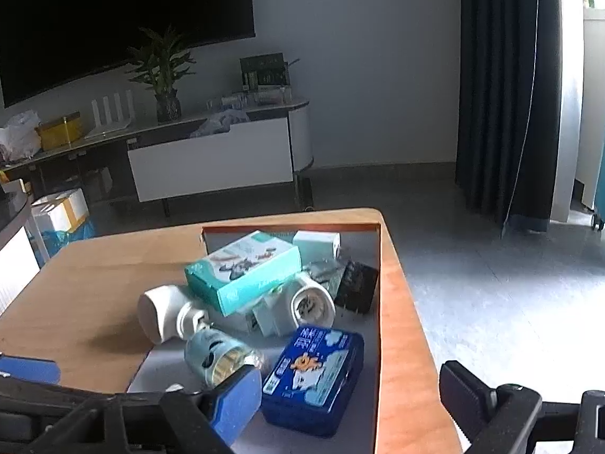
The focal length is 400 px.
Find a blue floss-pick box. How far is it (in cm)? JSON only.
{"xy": [308, 390], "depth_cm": 26.4}
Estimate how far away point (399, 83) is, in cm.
154.1
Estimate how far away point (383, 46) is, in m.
1.443
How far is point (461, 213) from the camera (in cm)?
146.6
